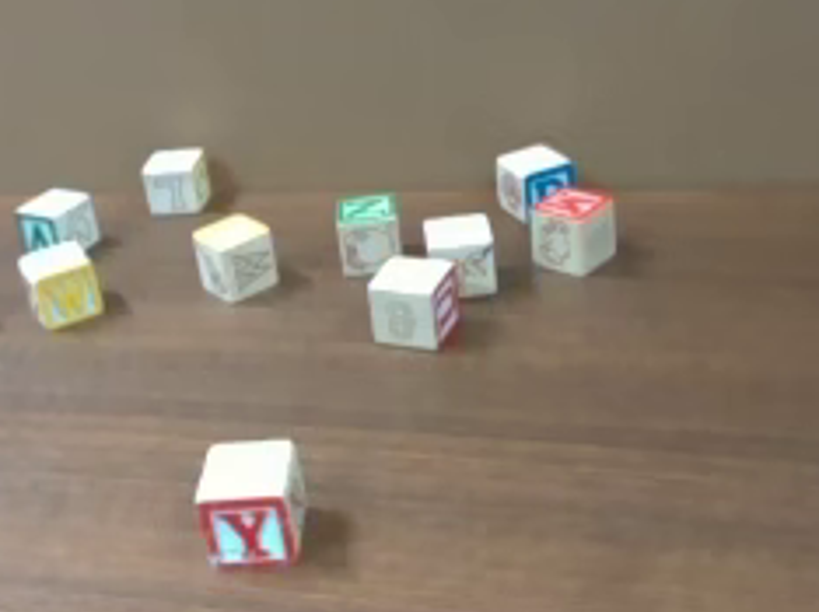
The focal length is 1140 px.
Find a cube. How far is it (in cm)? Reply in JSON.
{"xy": [253, 480], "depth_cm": 38.0}
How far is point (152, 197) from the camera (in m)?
0.67
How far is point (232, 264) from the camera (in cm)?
55.7
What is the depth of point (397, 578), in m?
0.37
